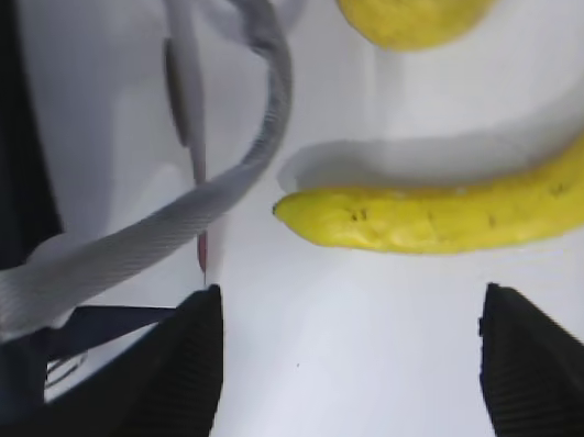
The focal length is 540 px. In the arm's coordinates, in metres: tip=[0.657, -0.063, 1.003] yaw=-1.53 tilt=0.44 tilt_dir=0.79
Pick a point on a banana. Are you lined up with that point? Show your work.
Banana: pixel (484, 205)
Where the gripper would land: (438, 227)
Gap right in the picture ≈ 0.021 m
Gap up in the picture ≈ 0.011 m
Picture right, in the arm's axes = (cos(yaw), sin(yaw)) = (cos(-1.53), sin(-1.53)) = (0.041, -0.999)
Picture up, in the arm's axes = (-sin(yaw), cos(yaw)) = (0.999, 0.041)
Move = gap right · picture right + gap up · picture up = 0.021 · (0.041, -0.999) + 0.011 · (0.999, 0.041) = (0.012, -0.021) m
Goal = tip + move = (0.657, -0.063) + (0.012, -0.021) = (0.669, -0.084) m
Length of the move = √(0.012² + (-0.021)²) = 0.024 m
Lined up (within 0.02 m)? 0.024 ≥ 0.02, so no
